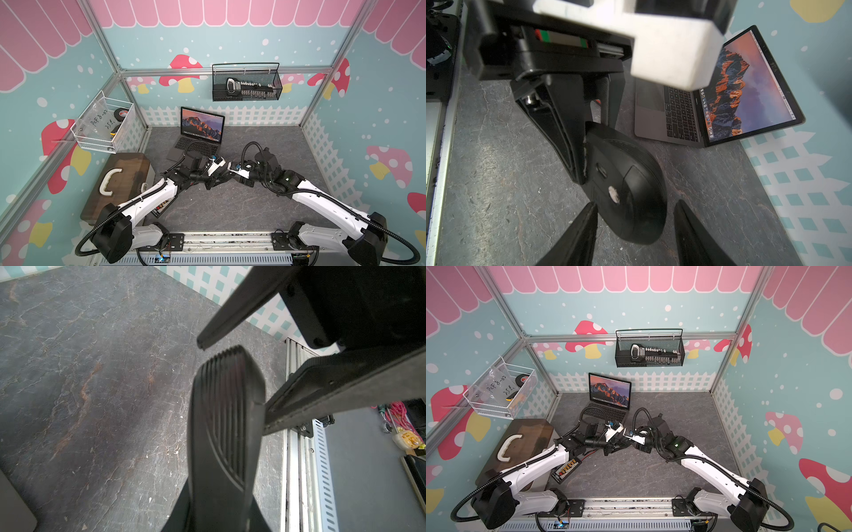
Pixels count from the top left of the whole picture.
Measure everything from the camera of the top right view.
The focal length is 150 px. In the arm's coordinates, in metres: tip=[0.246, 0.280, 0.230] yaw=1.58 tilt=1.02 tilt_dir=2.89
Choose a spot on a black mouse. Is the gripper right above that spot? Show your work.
Black mouse: pixel (633, 184)
Spot straight below the gripper: (636, 213)
Offset right in the image ≈ -0.011 m
Offset up in the image ≈ 0.013 m
Image right, in the arm's axes = (cos(yaw), sin(yaw)) = (cos(1.58), sin(1.58)) = (-0.009, 1.000)
Image up, in the arm's axes = (-sin(yaw), cos(yaw)) = (-1.000, -0.009)
Move = offset right · image right + offset up · image up = -0.011 · (-0.009, 1.000) + 0.013 · (-1.000, -0.009) = (-0.013, -0.011) m
Goal = tip + move = (0.246, 0.280) + (-0.013, -0.011) = (0.233, 0.269) m
Distance to move = √((-0.013)² + (-0.011)²) = 0.017 m
Lined up (within 0.02 m)? 0.017 < 0.02, so yes
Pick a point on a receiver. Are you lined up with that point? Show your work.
Receiver: pixel (601, 172)
Spot straight below the gripper: (636, 213)
Offset right in the image ≈ -0.025 m
Offset up in the image ≈ 0.022 m
Image right, in the arm's axes = (cos(yaw), sin(yaw)) = (cos(1.58), sin(1.58)) = (-0.009, 1.000)
Image up, in the arm's axes = (-sin(yaw), cos(yaw)) = (-1.000, -0.009)
Move = offset right · image right + offset up · image up = -0.025 · (-0.009, 1.000) + 0.022 · (-1.000, -0.009) = (-0.022, -0.025) m
Goal = tip + move = (0.246, 0.280) + (-0.022, -0.025) = (0.224, 0.255) m
Distance to move = √((-0.022)² + (-0.025)²) = 0.033 m
Lined up (within 0.02 m)? 0.033 ≥ 0.02, so no
